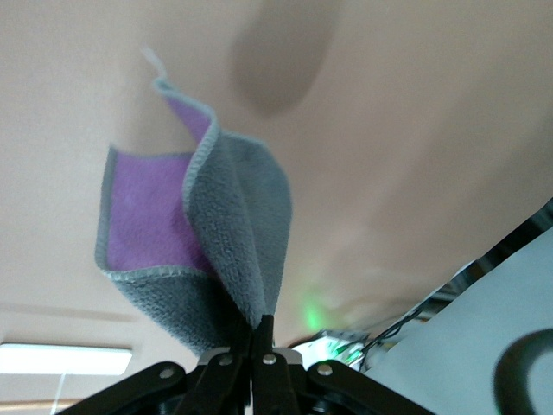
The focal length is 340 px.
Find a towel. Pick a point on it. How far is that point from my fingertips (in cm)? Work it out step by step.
Where the fingertips would meet: pixel (256, 330), depth ≈ 16.4 cm
Towel: pixel (194, 225), depth ≈ 13.9 cm
Ahead = object depth - fingertip depth = 13.9 - 16.4 = -2.5 cm
Right of the fingertips ≈ -2.4 cm
Down from the fingertips ≈ -5.3 cm
Straight-line distance = sqrt(ahead^2 + right^2 + down^2) = sqrt((-2.5)^2 + (-2.4)^2 + (-5.3)^2) = 6.3 cm
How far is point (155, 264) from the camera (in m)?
0.139
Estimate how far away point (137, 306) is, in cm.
13.9
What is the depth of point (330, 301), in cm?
75.0
